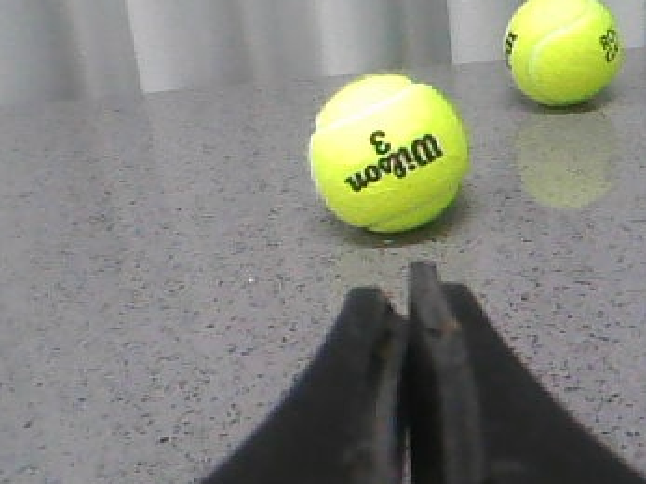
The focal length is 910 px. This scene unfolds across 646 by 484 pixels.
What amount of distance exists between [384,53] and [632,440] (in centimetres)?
45.8

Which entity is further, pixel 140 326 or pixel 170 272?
pixel 170 272

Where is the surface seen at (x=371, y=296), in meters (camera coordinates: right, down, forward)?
(0.006, 0.007, 0.118)

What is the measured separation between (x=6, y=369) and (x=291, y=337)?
10.1cm

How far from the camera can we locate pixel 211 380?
31.6 cm

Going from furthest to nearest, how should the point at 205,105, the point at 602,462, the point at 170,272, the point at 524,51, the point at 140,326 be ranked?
the point at 205,105 → the point at 524,51 → the point at 170,272 → the point at 140,326 → the point at 602,462

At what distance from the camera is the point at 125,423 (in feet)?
0.989

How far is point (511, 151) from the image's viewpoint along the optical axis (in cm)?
47.5

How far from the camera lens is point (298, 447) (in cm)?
8.2

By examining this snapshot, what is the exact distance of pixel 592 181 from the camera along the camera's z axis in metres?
0.424

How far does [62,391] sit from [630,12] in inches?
18.89

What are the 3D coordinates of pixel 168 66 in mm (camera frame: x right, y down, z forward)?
(-114, -130, 676)

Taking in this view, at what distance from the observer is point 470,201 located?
0.421 meters

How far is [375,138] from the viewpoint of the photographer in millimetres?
365

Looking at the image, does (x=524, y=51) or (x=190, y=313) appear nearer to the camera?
(x=190, y=313)

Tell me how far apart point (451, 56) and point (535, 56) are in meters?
0.171

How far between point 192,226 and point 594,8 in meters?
0.260

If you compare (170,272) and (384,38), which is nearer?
(170,272)

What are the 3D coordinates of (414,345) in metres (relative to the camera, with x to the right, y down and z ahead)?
(0.011, 0.013, 0.114)

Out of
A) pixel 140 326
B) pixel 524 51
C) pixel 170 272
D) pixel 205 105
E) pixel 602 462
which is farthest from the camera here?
pixel 205 105

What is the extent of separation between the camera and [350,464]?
3.07 inches

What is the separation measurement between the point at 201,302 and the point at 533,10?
274 mm

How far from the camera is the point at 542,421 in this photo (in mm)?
84
